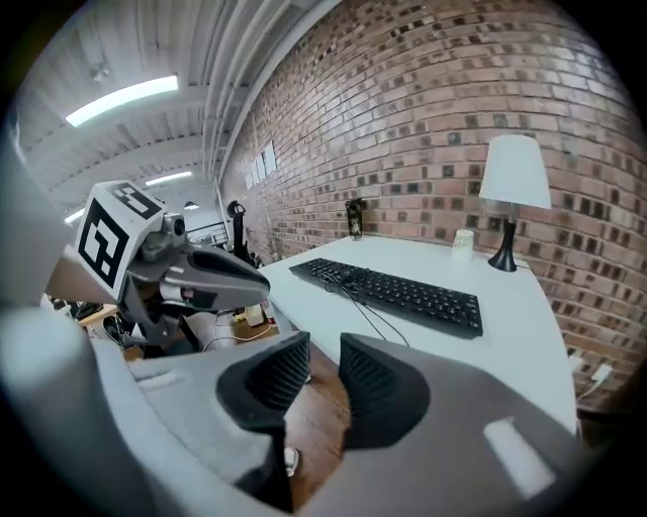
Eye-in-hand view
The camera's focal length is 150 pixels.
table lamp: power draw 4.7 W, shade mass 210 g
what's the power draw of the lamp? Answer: 4.7 W
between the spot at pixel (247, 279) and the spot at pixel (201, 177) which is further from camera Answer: The spot at pixel (201, 177).
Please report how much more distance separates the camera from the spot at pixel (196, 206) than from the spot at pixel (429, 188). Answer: 3.348 m.
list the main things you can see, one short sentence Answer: There's a keyboard with a cable, a lamp, a white table, a brick wall, ceiling lights and a robot gripper with a marker cube.
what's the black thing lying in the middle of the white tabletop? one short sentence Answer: It's a computer keyboard.
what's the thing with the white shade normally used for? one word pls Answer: Lighting
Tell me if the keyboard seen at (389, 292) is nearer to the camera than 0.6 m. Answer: Yes.
